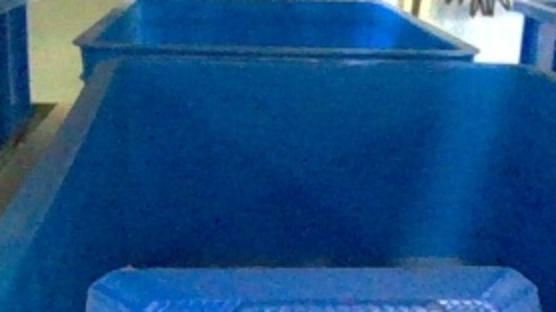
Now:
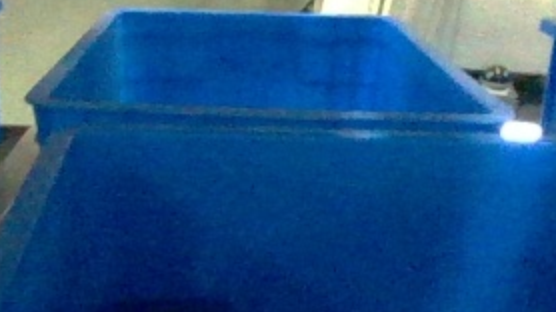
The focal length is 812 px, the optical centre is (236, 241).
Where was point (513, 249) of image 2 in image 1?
[481, 158]
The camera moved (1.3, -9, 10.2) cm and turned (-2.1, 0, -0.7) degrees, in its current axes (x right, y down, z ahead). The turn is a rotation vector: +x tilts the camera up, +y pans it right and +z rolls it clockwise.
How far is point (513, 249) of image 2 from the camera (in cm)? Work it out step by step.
In image 1: (481, 158)
Lens distortion: small
Corrected for the turn = (481, 158) rotated by (2.1, 0, 0.7) degrees = (483, 131)
Disparity in y = 131 - 249 = -118 px
Pixels from centre = 131 - 241 = -110 px
Depth = (focal length * move down - pixels from centre * move ahead) / disparity = (812 * (-9) - (-110) * 10.2) / (-118) = (-7308 - (-1122)) / (-118) = -6186 / (-118) = 52.4 cm
